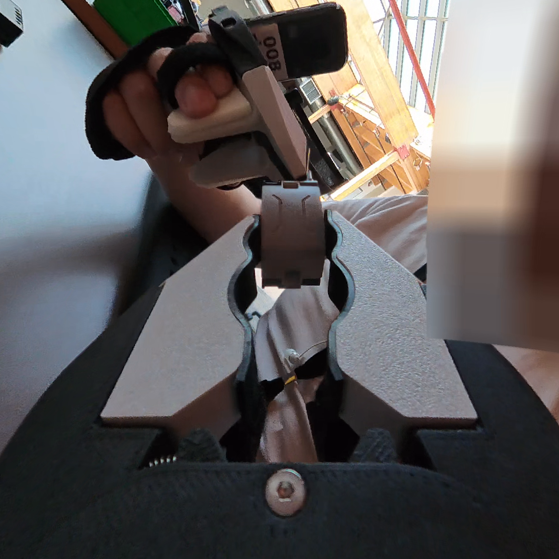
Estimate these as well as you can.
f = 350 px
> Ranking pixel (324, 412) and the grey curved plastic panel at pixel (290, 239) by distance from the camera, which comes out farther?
Looks like pixel (324, 412).
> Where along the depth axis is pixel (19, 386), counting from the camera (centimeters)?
It's roughly 18.1 centimetres from the lens.
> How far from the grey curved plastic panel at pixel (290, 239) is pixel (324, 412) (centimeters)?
That's roughly 23.2 centimetres.
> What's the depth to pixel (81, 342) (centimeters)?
22.6 centimetres from the camera.
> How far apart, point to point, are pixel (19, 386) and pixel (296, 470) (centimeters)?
18.0 centimetres
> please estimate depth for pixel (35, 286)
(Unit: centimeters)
Pixel (35, 286) sits about 22.1 centimetres away.
